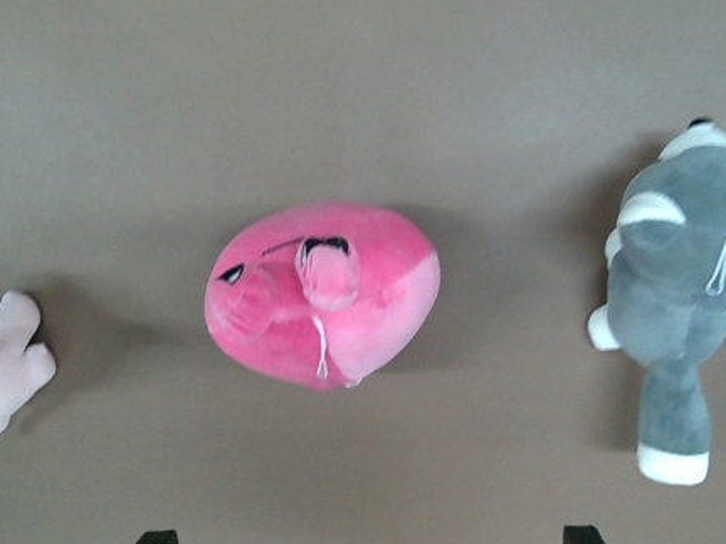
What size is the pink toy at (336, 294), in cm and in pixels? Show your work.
True size ≈ 16.0 cm
Opposite edges: (220, 256), (421, 323)
Size in the image = √((421 - 220)² + (323 - 256)²) = 212 px
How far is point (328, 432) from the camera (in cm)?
63.4
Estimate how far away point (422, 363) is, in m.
0.611
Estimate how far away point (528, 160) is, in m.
0.563
